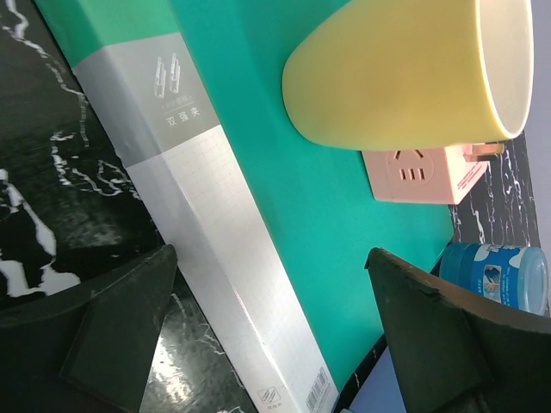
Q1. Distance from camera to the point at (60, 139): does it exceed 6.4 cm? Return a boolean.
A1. True

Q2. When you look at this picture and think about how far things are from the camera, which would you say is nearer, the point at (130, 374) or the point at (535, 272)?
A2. point at (130, 374)

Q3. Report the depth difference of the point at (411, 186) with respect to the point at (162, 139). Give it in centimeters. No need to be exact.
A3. 9

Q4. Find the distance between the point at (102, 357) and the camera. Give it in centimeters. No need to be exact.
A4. 9

